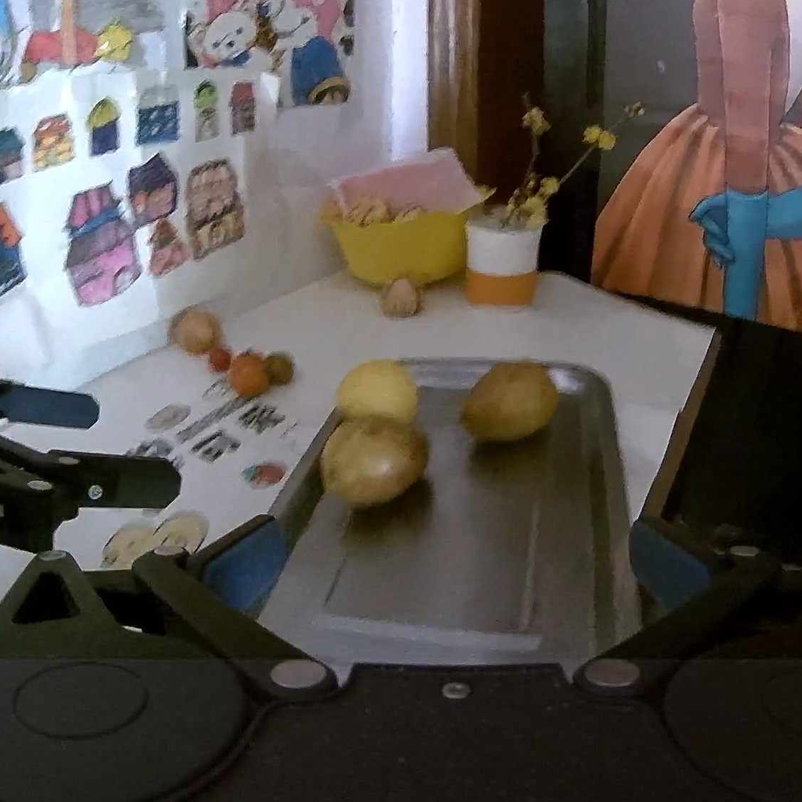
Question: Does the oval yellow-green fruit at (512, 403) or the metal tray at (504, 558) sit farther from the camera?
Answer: oval yellow-green fruit

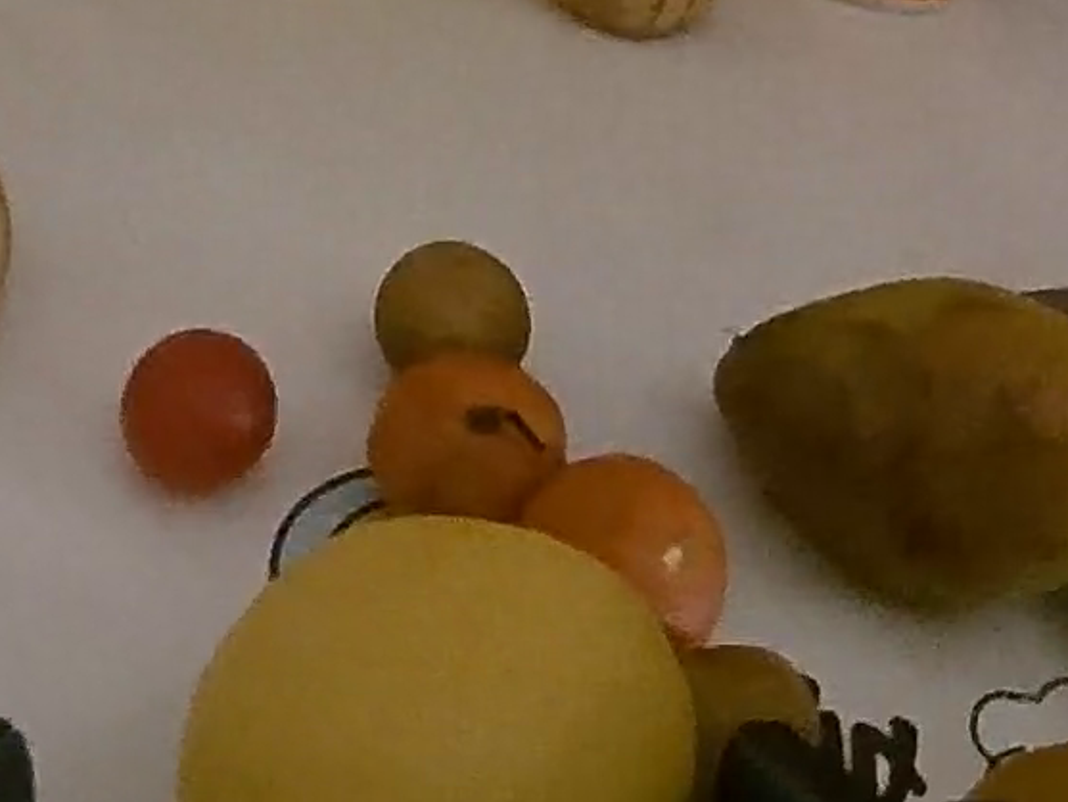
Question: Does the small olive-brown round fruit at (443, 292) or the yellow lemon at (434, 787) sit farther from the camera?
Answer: small olive-brown round fruit

